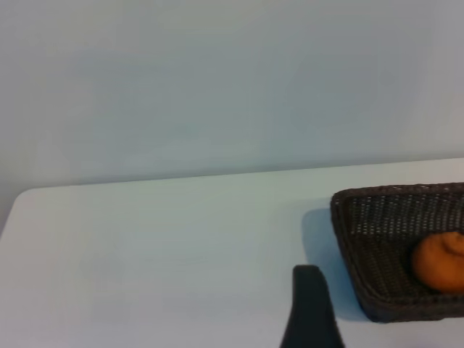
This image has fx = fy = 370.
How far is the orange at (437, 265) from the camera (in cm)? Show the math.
Real span ≈ 8.7 cm
Endpoints: (437, 233), (437, 290)
Span in the image = 290 - 233 = 57 px
Distance = focal length · real span / span in the image = 370 · 8.7 / 57 = 56.5 cm
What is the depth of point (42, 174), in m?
0.76
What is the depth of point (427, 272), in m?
0.56
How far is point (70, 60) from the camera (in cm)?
63.0
